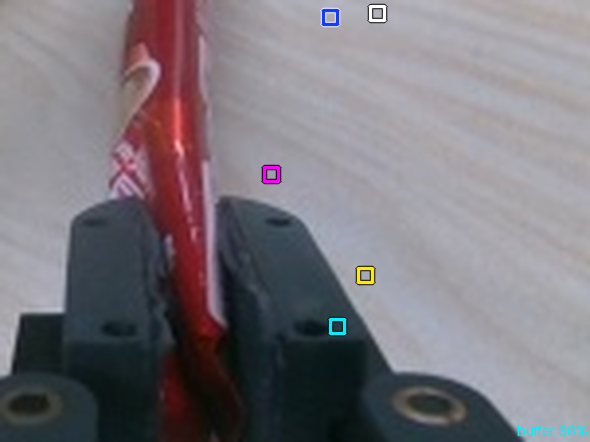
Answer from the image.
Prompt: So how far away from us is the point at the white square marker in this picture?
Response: around 0.185 m

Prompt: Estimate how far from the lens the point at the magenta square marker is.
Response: around 0.165 m

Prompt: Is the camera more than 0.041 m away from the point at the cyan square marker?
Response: yep

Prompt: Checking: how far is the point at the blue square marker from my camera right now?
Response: around 0.184 m

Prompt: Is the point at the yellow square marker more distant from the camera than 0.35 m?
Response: nope

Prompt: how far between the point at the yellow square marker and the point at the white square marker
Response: around 0.060 m

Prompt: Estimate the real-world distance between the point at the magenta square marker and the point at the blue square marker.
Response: around 0.041 m

